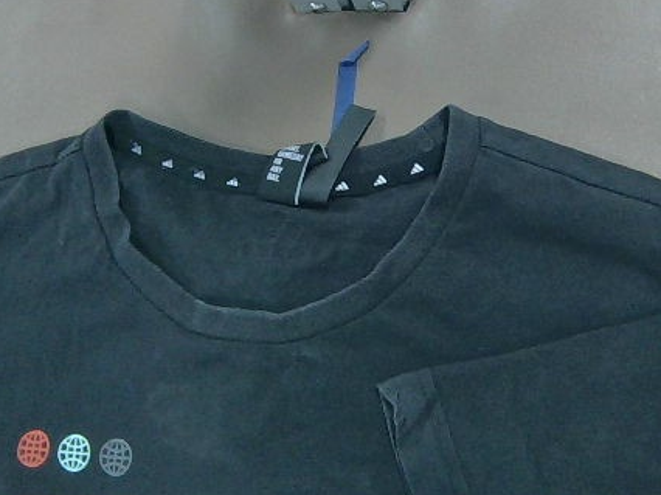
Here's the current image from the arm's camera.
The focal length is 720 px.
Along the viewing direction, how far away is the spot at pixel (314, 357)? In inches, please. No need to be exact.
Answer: 14 inches
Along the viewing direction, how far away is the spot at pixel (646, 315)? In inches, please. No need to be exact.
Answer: 12 inches
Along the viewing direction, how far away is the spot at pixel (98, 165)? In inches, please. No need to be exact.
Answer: 15 inches
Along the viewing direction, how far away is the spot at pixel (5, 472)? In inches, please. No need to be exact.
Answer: 15 inches
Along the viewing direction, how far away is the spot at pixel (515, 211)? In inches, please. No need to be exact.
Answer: 13 inches
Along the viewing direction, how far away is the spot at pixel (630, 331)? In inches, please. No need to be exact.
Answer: 12 inches
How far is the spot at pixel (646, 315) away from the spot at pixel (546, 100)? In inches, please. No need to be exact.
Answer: 4 inches
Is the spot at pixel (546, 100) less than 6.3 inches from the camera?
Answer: no
